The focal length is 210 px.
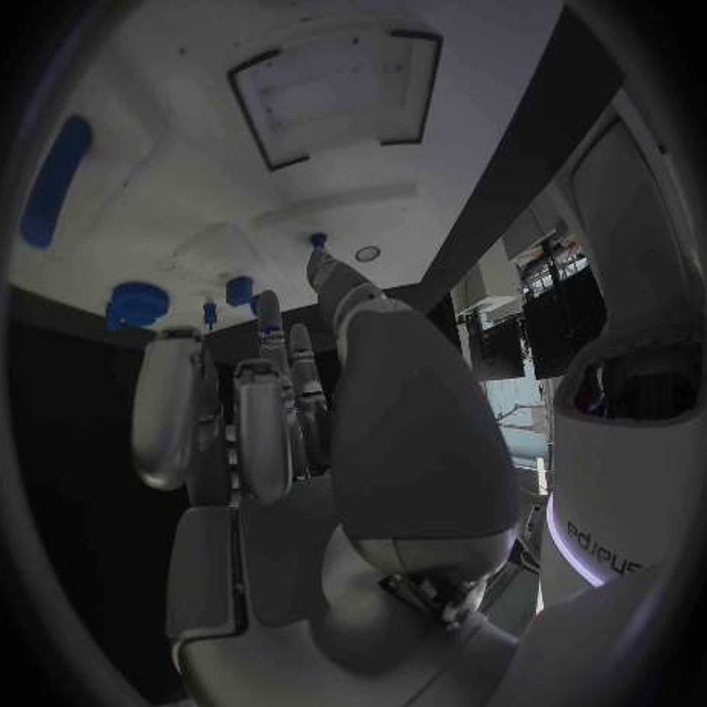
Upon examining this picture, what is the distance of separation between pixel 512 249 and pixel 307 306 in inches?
41.29

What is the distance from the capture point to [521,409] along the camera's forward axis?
269.4 cm

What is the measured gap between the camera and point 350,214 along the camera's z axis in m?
0.126

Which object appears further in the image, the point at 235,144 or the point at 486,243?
the point at 486,243

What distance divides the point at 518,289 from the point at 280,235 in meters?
1.835

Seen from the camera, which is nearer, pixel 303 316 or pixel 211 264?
pixel 211 264

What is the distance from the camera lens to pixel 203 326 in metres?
0.249

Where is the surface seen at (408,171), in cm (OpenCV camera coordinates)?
(3.4, -8.8, 10.5)

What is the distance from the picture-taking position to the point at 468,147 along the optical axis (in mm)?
88

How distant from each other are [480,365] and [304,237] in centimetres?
187.5

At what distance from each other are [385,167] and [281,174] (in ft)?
0.193

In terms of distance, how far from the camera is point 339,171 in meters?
0.099

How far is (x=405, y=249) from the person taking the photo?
0.618ft

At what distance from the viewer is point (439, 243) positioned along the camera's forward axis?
0.190m

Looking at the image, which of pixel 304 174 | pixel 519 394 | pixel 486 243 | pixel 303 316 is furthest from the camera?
pixel 519 394

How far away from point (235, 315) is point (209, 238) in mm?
153

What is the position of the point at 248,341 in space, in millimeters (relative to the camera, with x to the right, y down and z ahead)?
(-210, -20, 379)

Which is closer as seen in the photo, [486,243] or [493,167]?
[493,167]

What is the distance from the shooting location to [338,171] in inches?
3.90

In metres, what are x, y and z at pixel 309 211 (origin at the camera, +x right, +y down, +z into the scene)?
(-0.028, -0.072, 0.117)

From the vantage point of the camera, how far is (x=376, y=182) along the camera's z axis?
11.0 cm

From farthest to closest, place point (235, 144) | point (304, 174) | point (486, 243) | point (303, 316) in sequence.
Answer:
point (303, 316) → point (486, 243) → point (304, 174) → point (235, 144)

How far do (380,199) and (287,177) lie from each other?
5.9cm
